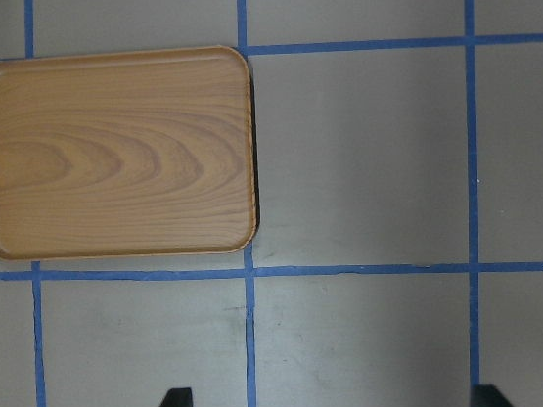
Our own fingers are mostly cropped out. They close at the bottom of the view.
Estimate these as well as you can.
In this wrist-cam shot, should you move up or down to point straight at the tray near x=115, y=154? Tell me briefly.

Looks like up.

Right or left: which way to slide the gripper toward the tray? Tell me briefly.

left

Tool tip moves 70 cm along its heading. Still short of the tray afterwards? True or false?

False.

